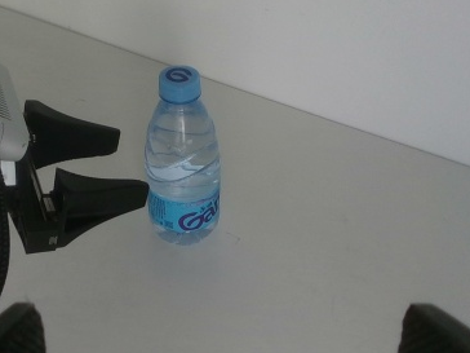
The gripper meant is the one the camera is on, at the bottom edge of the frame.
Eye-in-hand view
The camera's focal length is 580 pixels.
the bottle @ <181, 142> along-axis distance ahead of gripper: 0.349 m
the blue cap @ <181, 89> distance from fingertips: 0.345 m
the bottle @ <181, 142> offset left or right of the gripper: left by 0.018 m
